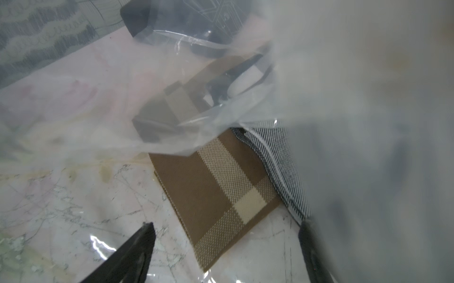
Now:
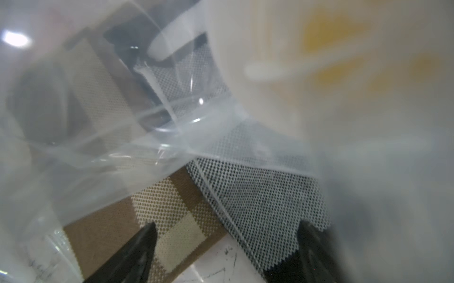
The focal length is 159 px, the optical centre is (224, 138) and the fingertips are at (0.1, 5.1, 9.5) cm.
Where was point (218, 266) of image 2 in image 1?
[279, 227]
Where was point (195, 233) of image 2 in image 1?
[259, 199]
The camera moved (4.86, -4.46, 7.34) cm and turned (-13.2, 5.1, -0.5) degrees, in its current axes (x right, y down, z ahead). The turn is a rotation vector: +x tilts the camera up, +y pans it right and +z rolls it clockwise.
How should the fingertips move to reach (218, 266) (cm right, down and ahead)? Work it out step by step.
Match in image 1: (279, 227)
Lens distortion: small
Corrected for the turn = (279, 227) rotated by (13.2, -5.1, 0.5) degrees = (259, 183)
Shift in y = 183 - 266 = -83 px
Pixels from centre = 183 - 138 = 45 px
Depth = (focal length · move down - pixels from centre · move ahead) / shift = (159 · (-4.46) - 45 · 7.34) / (-83) = (-709.14 - 330.3) / (-83) = -1039.44 / (-83) = 12.5 cm
Right of the camera ≈ -0.5 cm
Down from the camera ≈ 9.4 cm
From the fingertips = (right, down, depth) - fingertips = (-0.5, 9.4, 12.5) - (0.1, 5.1, 9.5) = (-0.6, 4.3, 3.0) cm
Between the fingers? no
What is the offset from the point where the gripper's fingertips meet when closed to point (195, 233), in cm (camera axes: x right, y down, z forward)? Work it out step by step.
Match in image 1: (259, 199)
Lens distortion: small
Corrected for the turn = (259, 199) rotated by (13.2, -5.1, 0.5) degrees = (242, 159)
Shift in y = 159 - 233 = -74 px
Pixels from centre = 159 - 138 = 21 px
Depth = (focal length · move down - pixels from centre · move ahead) / shift = (159 · (-4.46) - 21 · 7.34) / (-74) = (-709.14 - 154.14) / (-74) = -863.28 / (-74) = 11.7 cm
Right of the camera ≈ -2.2 cm
Down from the camera ≈ 6.5 cm
From the fingertips = (right, down, depth) - fingertips = (-2.2, 6.5, 11.7) - (0.1, 5.1, 9.5) = (-2.3, 1.4, 2.2) cm
Between the fingers? no
